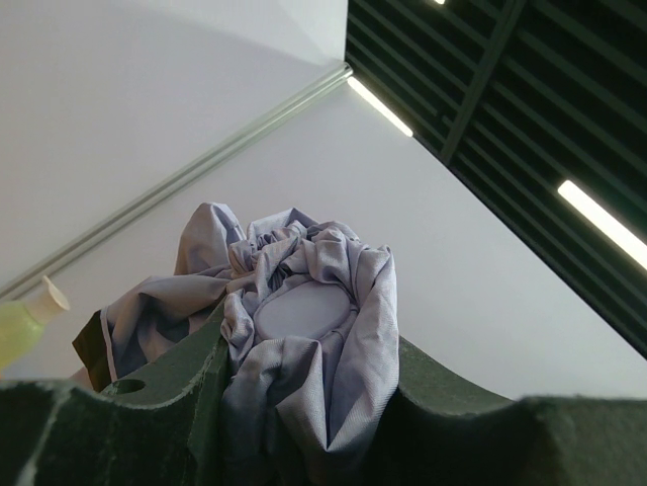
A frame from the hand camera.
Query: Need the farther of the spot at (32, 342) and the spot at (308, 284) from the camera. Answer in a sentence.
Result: Of the spot at (32, 342) and the spot at (308, 284), the more distant from the viewpoint is the spot at (32, 342).
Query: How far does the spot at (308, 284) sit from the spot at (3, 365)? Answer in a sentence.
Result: A straight line from the spot at (3, 365) to the spot at (308, 284) would be 74.2 cm long.
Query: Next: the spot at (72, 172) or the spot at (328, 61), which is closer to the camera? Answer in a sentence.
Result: Between the spot at (72, 172) and the spot at (328, 61), the one that comes first in depth is the spot at (72, 172).
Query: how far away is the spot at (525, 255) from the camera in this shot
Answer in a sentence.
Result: The distance from the camera to the spot at (525, 255) is 86.4 cm.
